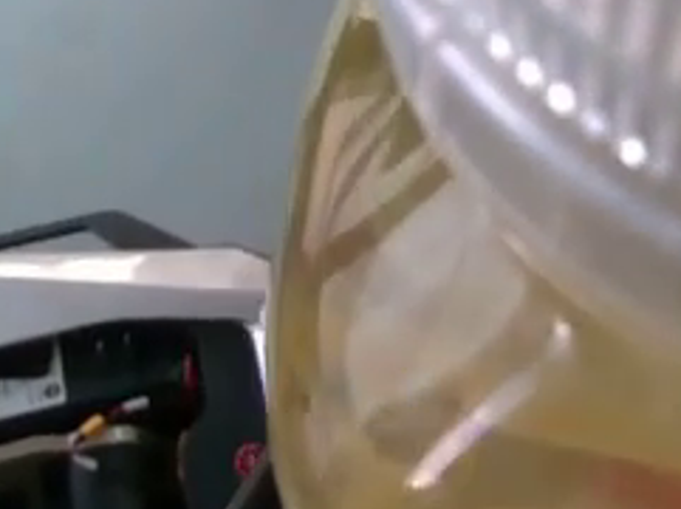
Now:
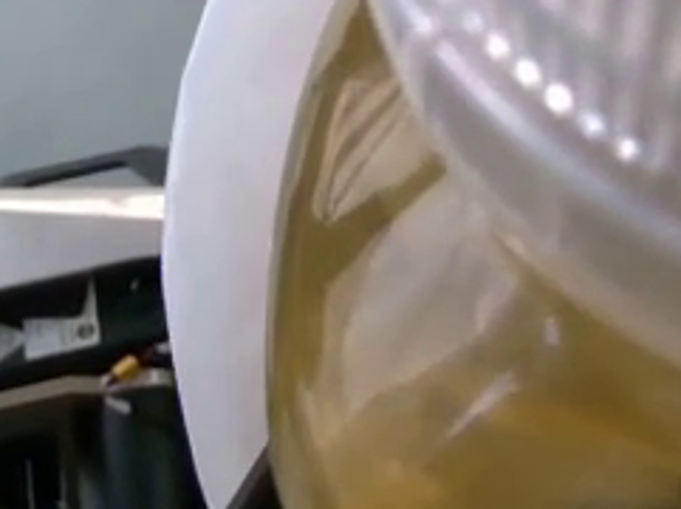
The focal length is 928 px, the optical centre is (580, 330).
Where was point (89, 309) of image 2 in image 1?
[54, 370]
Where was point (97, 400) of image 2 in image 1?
[64, 457]
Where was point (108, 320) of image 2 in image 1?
[74, 380]
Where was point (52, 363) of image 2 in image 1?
[19, 423]
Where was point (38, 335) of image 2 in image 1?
[4, 395]
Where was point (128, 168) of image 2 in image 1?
[90, 231]
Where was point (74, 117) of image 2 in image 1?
[28, 172]
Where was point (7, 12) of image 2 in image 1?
out of view
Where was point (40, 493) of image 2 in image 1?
out of view
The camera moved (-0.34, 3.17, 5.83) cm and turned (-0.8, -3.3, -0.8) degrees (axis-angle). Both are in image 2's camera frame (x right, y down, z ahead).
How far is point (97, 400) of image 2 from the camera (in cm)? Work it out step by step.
In image 1: (64, 457)
Lens distortion: small
Without the rotation = (64, 457) rotated by (0.8, 3.3, 0.8) degrees = (131, 434)
Parallax in x = 131 − 97 = 34 px
Pixels from centre = 131 − 580 = -449 px
Depth = (focal length × move right − pixels from centre × move ahead) ÷ parallax = (928 × (-0.34) − (-449) × 5.83) ÷ 34 = (-315.52 − (-2617.67)) ÷ 34 = 2302.15 ÷ 34 = 67.7 cm
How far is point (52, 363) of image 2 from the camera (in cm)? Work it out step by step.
In image 1: (19, 423)
Lens distortion: small
Without the rotation = (19, 423) rotated by (0.8, 3.3, 0.8) degrees = (89, 400)
Parallax in x = 89 − 52 = 37 px
Pixels from centre = 89 − 580 = -491 px
Depth = (focal length × move right − pixels from centre × move ahead) ÷ parallax = (928 × (-0.34) − (-491) × 5.83) ÷ 37 = (-315.52 − (-2862.53)) ÷ 37 = 2547.01 ÷ 37 = 68.8 cm
